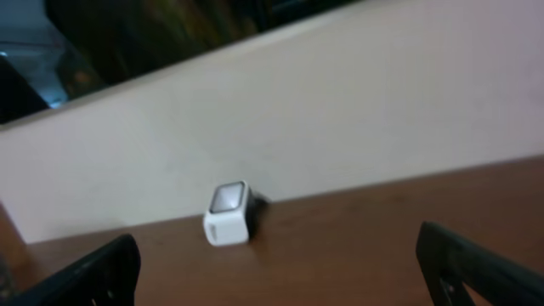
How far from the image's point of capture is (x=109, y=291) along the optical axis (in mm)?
81

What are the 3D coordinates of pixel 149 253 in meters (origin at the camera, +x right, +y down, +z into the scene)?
(-0.265, 0.225, 0.604)

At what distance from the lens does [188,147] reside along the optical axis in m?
0.67

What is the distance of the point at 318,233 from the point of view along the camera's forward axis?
0.51m

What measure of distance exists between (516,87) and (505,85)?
0.061 ft

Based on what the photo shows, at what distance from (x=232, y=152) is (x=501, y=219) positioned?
509 mm

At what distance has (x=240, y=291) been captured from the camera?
41.9 cm

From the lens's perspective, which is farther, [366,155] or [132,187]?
[132,187]

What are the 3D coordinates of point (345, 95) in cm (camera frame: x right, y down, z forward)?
(15.7, -11.6, 56.8)

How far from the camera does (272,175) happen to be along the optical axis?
0.66 meters

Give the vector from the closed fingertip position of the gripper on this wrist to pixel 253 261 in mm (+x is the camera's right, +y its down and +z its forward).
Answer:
(-27, 155, 383)

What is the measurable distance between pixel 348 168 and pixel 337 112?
0.13 metres

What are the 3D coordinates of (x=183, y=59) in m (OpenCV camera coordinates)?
(-0.216, -0.232, 0.687)

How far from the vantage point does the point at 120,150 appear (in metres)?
0.72

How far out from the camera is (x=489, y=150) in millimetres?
552

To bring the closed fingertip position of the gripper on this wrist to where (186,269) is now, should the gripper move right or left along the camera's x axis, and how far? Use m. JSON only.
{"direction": "left", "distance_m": 0.153}

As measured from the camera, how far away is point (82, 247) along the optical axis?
0.73 metres

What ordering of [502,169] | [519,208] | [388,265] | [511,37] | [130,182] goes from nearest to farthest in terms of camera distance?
[388,265], [519,208], [511,37], [502,169], [130,182]

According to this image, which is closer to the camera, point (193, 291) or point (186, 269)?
point (193, 291)

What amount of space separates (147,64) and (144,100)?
4.64 inches

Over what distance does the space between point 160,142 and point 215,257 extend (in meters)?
0.33

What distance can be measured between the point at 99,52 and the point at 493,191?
0.94 meters

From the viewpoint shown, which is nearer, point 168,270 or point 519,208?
point 519,208

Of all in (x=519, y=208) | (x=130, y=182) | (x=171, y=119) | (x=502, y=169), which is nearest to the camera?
(x=519, y=208)

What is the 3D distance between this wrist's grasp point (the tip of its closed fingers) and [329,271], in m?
0.36

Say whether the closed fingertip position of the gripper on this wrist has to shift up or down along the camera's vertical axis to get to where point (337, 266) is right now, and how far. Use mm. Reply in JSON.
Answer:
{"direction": "down", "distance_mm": 138}

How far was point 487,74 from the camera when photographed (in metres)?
0.51
